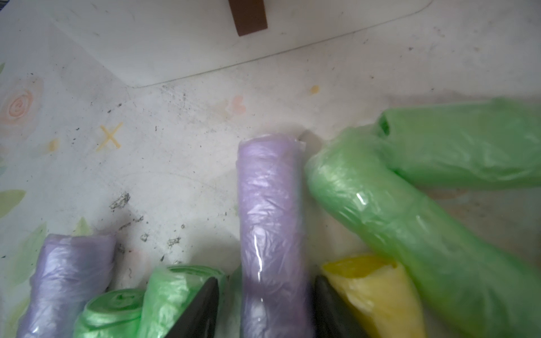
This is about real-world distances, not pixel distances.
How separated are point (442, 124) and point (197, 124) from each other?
0.15 m

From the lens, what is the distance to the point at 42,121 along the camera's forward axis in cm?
18.8

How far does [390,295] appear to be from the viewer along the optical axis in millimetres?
70

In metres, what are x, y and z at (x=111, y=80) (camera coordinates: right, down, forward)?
(-0.148, -0.086, 0.181)

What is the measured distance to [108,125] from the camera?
0.17 metres

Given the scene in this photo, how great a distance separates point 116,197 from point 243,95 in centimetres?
12.4

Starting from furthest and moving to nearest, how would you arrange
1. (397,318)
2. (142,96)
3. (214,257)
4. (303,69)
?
(142,96) → (303,69) → (214,257) → (397,318)

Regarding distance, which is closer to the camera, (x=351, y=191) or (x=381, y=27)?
(x=351, y=191)

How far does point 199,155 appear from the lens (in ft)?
0.47

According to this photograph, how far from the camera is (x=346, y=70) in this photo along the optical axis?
0.14 metres

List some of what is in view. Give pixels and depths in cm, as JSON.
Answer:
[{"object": "yellow roll", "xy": [372, 289], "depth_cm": 7.1}, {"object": "desk", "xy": [175, 147], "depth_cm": 14.9}, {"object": "green roll", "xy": [172, 292], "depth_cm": 8.9}, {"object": "lilac roll", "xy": [271, 204], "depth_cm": 9.2}]

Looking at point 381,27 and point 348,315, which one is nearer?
point 348,315

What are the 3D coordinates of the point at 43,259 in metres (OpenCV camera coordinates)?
(-0.128, 0.044, 0.108)

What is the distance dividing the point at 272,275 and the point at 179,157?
108mm

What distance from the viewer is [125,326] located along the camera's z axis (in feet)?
0.31

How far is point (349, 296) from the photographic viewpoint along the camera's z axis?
74 millimetres

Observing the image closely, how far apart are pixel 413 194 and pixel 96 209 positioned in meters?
0.21

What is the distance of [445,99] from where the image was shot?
0.384ft
